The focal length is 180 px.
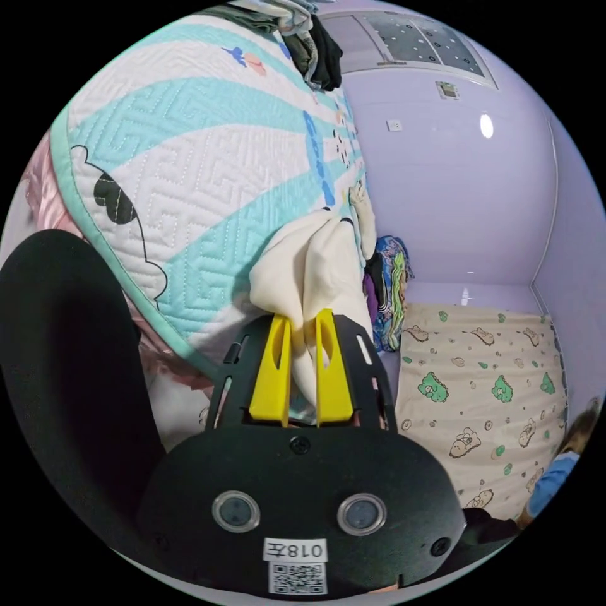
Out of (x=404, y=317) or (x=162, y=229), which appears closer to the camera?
(x=162, y=229)

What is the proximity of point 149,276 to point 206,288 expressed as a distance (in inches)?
2.44

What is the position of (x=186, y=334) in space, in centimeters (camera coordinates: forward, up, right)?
(17.9, -3.0, -13.9)

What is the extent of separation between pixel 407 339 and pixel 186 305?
200.4cm

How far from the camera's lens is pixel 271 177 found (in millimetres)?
222

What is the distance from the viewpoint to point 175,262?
0.142 meters

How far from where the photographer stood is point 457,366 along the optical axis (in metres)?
1.298

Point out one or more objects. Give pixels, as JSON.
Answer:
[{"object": "quilted teal-and-white bedspread", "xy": [189, 165]}, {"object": "white sweatshirt", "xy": [315, 271]}]

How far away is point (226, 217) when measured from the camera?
16.8 cm

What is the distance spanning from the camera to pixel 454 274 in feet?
6.421

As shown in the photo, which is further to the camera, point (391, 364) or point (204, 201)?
point (391, 364)

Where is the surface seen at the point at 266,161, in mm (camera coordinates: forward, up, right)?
(202, 213, -58)

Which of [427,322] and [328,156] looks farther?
[427,322]

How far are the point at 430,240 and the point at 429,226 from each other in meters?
0.185

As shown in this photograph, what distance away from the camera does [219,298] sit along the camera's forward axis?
19.2 cm

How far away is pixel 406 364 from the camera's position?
1.510 m

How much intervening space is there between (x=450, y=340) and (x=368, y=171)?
1.971 m

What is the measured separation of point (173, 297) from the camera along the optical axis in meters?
0.153
